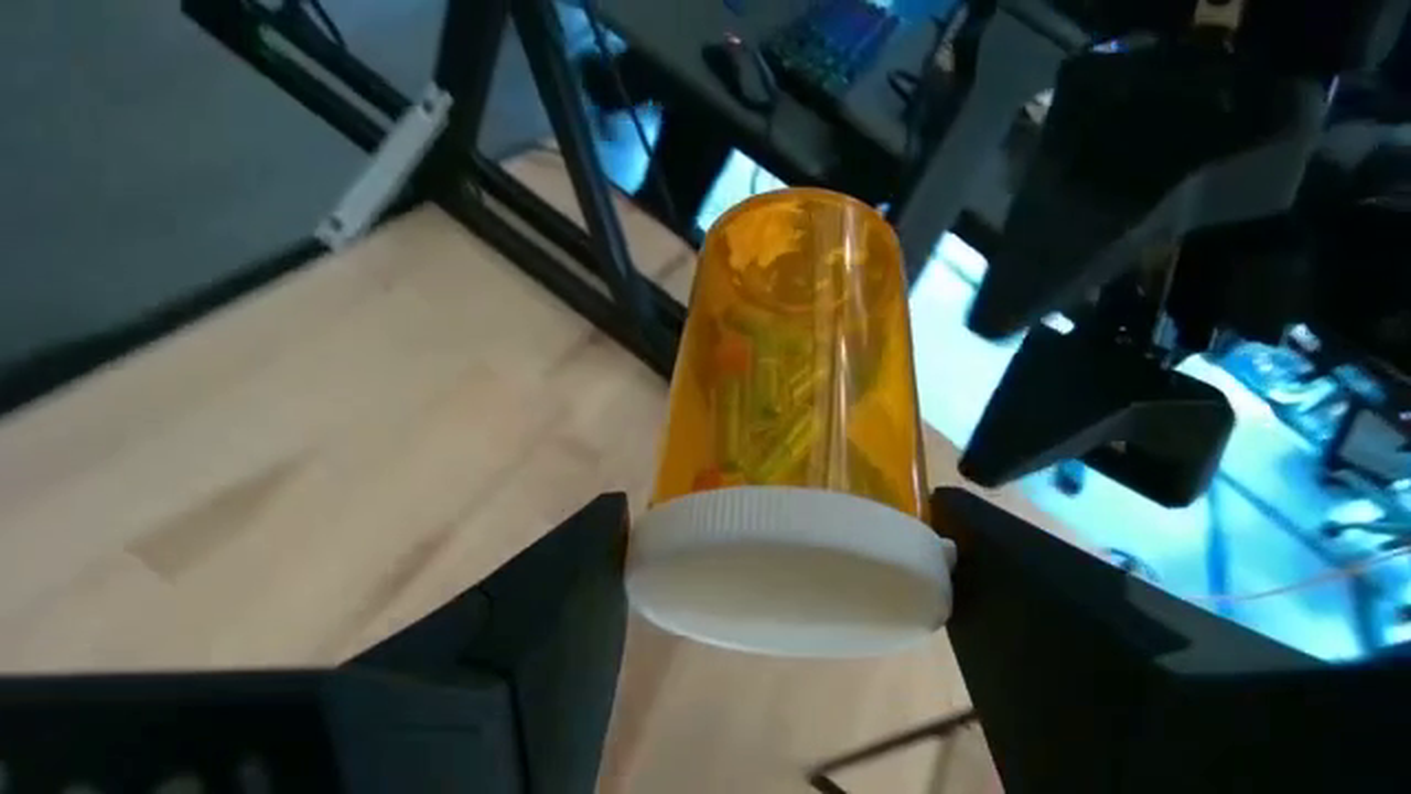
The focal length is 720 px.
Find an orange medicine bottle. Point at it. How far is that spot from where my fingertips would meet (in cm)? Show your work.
Where the fingertips would meet: pixel (789, 517), depth ≈ 10.9 cm
Orange medicine bottle: pixel (790, 561), depth ≈ 8.8 cm
Ahead = object depth - fingertip depth = 8.8 - 10.9 = -2.1 cm
Right of the fingertips ≈ -0.2 cm
Down from the fingertips ≈ 0.2 cm
Straight-line distance = √(ahead² + right² + down²) = √((-2.1)² + (-0.2)² + 0.2²) = 2.1 cm
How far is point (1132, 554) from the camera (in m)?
2.186
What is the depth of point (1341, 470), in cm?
313.6
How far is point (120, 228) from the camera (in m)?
1.341
